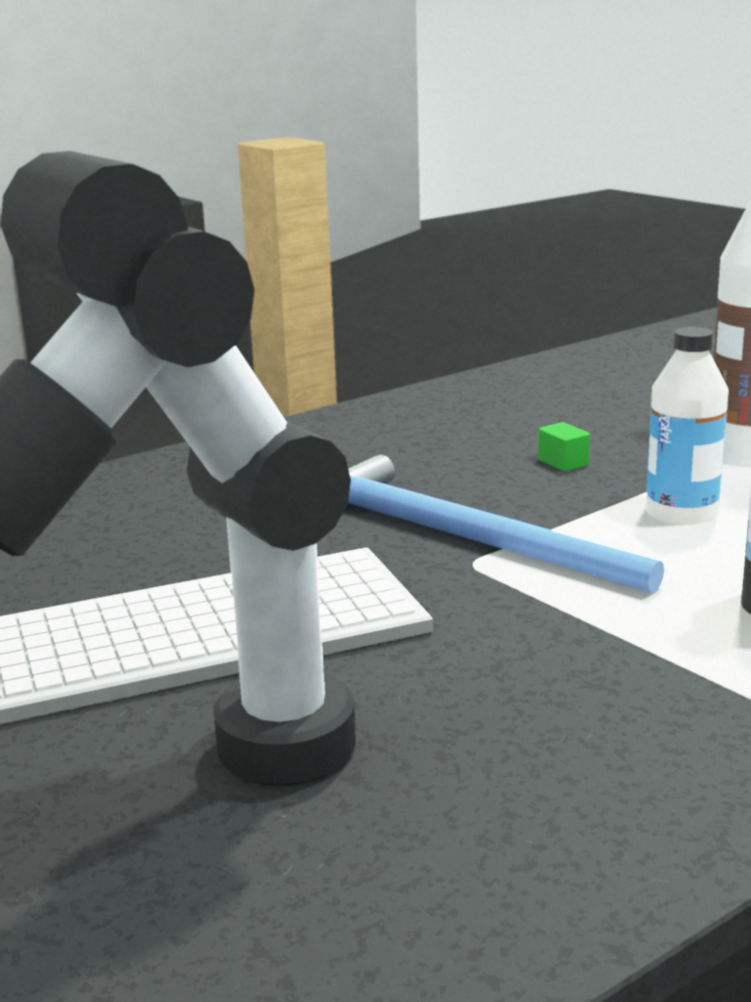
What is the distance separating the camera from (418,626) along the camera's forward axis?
0.89 metres

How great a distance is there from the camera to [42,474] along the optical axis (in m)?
0.58

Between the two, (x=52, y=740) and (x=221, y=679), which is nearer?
(x=52, y=740)

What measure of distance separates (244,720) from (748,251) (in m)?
0.65

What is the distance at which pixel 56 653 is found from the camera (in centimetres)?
86.1

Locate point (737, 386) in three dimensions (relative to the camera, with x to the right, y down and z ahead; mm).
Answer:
(328, -104, 1147)

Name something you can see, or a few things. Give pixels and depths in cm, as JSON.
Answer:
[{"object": "bottle", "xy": [686, 433], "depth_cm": 102.5}, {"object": "hammer", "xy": [499, 529], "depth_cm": 100.9}]

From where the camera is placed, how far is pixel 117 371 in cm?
59.6

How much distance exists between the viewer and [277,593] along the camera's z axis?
703mm

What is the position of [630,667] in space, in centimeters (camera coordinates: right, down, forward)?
(17.0, 11.1, 84.6)

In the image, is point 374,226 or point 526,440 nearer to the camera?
point 526,440

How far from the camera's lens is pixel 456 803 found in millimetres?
713

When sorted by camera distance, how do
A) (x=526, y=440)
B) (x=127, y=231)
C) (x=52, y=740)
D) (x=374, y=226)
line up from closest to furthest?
(x=127, y=231), (x=52, y=740), (x=526, y=440), (x=374, y=226)

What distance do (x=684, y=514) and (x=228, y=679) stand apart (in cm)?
42.4

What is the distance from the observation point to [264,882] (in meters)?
0.66

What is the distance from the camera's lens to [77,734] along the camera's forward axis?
79.3 cm

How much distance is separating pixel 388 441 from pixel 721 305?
345 mm
